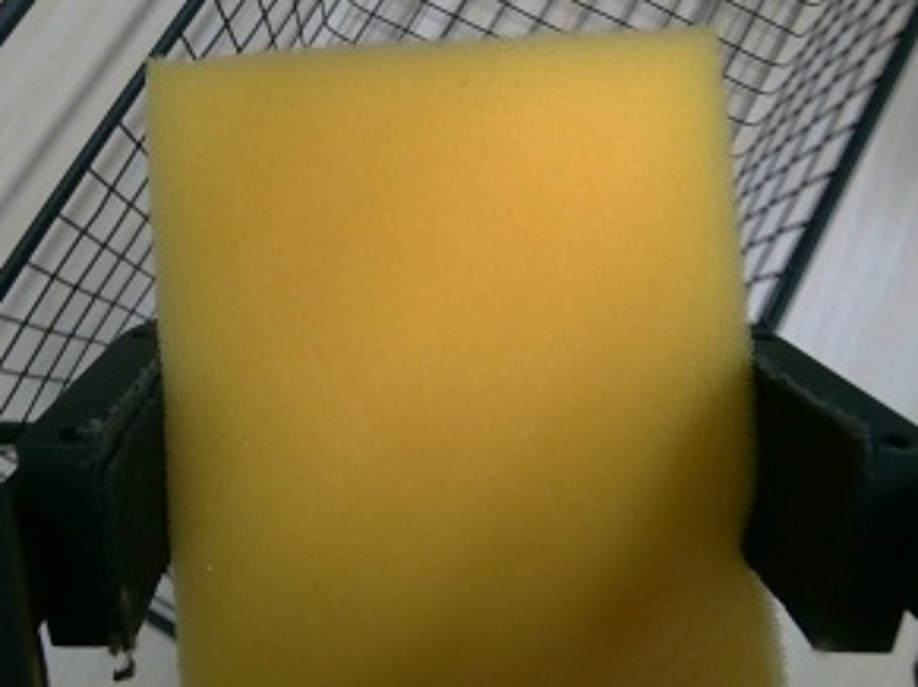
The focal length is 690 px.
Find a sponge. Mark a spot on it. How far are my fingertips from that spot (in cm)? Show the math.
Where the fingertips would meet: at (440, 354), depth ≈ 11.4 cm
Sponge: at (446, 357), depth ≈ 7.8 cm
Forward = object depth - fingertip depth = 7.8 - 11.4 = -3.6 cm
Right of the fingertips ≈ -0.2 cm
Down from the fingertips ≈ -0.2 cm
Straight-line distance = √(forward² + right² + down²) = √((-3.6)² + (-0.2)² + (-0.2)²) = 3.6 cm
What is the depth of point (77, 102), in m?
0.24
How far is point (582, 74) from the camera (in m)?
0.08
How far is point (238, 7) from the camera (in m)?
0.22
